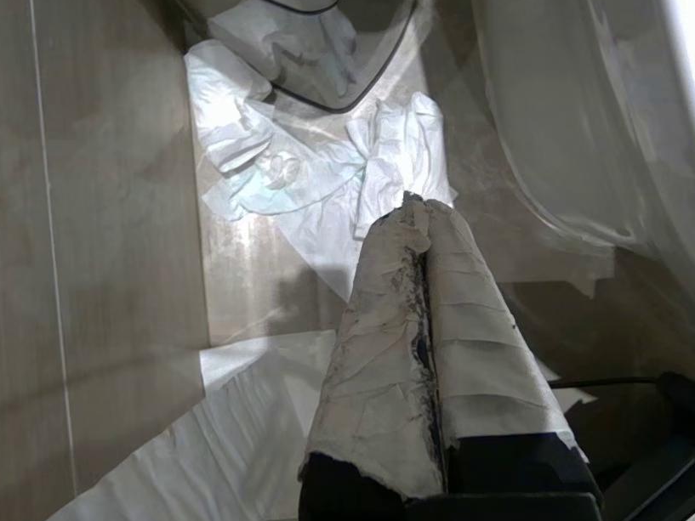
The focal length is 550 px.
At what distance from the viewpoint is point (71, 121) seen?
38.3cm

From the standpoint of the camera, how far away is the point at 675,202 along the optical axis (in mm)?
221

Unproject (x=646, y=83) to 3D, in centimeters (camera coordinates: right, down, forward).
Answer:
(11.8, -7.0, 21.4)

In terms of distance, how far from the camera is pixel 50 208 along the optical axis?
1.147 feet

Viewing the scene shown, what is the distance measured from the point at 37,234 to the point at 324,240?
32.1 cm

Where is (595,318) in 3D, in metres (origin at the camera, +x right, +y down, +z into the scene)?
(0.267, 0.063, 0.586)

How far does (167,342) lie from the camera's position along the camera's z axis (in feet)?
1.665

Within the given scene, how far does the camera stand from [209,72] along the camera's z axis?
588 millimetres

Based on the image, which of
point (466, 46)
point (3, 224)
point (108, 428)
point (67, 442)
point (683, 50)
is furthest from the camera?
point (466, 46)

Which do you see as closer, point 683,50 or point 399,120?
point 683,50

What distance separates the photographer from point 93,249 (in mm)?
396

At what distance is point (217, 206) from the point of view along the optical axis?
614mm

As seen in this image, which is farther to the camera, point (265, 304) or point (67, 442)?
point (265, 304)

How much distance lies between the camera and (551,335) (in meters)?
0.587

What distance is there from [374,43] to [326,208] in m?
0.184

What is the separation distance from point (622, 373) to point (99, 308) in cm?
51.2

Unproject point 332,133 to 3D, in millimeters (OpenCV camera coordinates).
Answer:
(-16, -138, 606)

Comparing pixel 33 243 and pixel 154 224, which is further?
pixel 154 224

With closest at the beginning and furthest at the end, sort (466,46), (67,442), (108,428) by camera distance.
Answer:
(67,442)
(108,428)
(466,46)

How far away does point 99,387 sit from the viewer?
1.275 ft

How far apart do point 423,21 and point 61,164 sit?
410 mm

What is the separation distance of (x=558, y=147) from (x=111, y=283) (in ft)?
1.461

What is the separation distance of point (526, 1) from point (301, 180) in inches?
11.38
